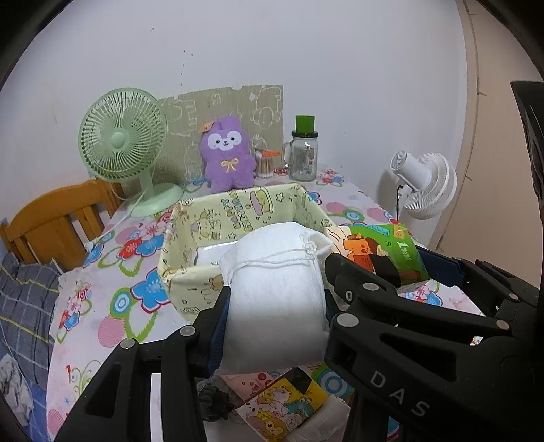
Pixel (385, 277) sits 11.2 centimetres from the camera.
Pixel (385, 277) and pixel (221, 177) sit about 47.7 centimetres from each other.
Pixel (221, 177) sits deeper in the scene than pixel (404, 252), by 38.1 centimetres.
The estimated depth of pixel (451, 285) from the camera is 10.2 centimetres.
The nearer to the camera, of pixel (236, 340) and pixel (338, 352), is pixel (338, 352).
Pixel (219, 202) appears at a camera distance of 30.2 centimetres.
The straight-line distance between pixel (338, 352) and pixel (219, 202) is 27.7 centimetres.
